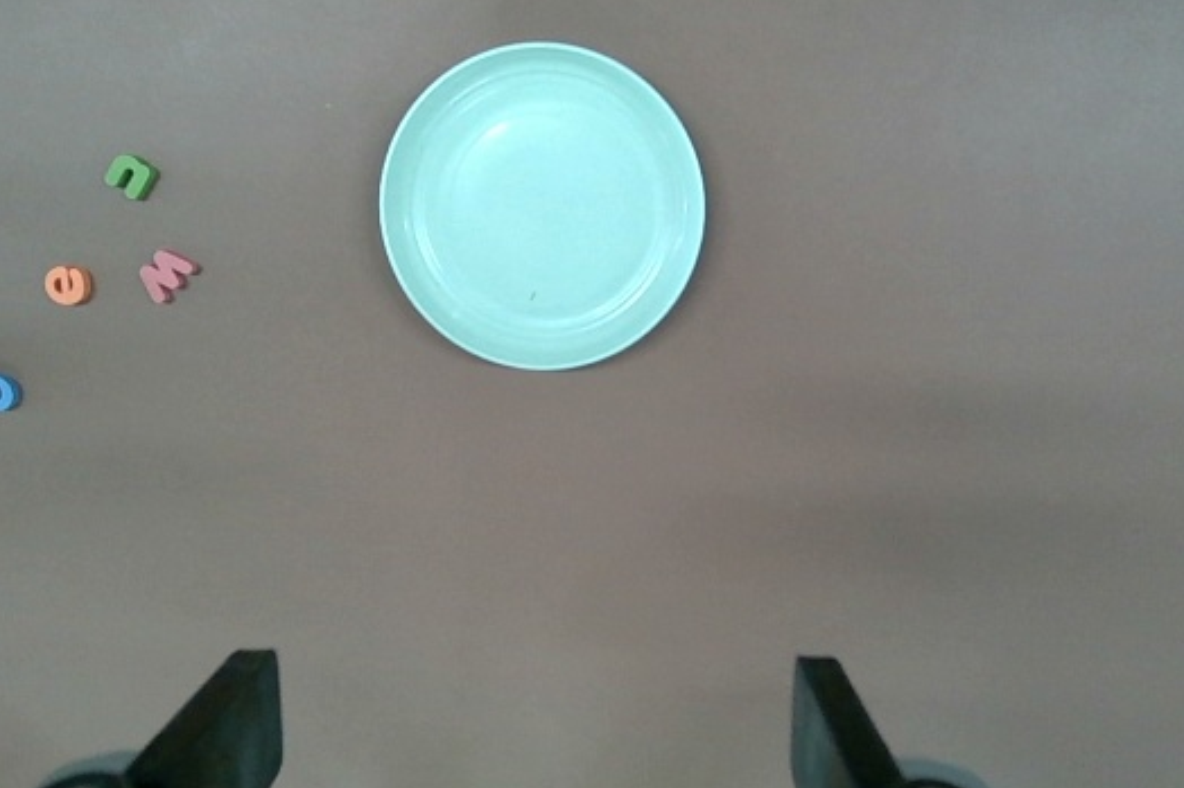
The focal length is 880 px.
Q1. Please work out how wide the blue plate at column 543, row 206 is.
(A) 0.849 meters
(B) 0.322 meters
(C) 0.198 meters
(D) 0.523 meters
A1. C

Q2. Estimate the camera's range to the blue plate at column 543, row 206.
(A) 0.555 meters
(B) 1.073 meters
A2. A

